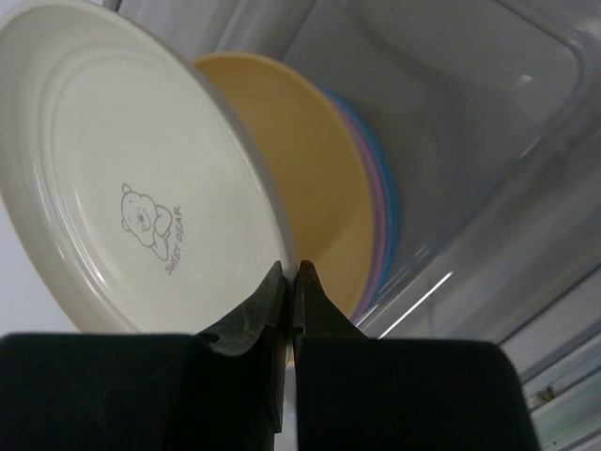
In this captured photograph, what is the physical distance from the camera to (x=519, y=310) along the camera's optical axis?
0.227 m

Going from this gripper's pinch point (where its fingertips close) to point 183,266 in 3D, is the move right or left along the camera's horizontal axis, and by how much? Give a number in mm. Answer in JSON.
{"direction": "left", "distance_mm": 56}

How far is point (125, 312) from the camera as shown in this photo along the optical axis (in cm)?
21.5

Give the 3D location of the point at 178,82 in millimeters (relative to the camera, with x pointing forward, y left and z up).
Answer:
(135, 48, 52)

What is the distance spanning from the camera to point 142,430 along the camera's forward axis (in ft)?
0.095

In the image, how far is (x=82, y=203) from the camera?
0.206 meters

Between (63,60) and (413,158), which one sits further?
(413,158)

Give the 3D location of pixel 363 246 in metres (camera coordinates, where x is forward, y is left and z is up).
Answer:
(0.202, -0.030, -0.013)

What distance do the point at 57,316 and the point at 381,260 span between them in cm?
47.8

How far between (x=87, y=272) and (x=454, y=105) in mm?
247

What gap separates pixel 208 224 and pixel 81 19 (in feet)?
0.306

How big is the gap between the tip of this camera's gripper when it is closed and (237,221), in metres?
0.032

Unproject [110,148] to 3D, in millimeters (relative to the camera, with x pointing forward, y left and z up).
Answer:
(178, 96, 36)

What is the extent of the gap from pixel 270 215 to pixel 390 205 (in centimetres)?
13.3

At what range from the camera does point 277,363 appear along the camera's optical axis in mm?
42

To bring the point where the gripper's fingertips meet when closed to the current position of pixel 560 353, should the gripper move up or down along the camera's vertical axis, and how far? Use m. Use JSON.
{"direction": "down", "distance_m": 0.060}

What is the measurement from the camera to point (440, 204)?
0.240 m

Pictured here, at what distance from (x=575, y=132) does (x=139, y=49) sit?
0.221 meters

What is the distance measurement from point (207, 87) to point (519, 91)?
183 mm

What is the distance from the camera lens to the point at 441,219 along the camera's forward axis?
24.1 cm

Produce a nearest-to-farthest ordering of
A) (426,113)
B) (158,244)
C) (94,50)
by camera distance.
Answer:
(94,50)
(158,244)
(426,113)

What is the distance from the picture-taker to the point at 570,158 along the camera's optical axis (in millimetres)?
204

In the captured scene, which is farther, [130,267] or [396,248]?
[396,248]

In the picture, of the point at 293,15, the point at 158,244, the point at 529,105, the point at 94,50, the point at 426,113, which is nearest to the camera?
the point at 94,50

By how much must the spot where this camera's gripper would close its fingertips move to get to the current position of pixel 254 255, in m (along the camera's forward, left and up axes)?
(0.007, 0.017, 0.005)

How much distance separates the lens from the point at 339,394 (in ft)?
0.100

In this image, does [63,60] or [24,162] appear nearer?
[63,60]
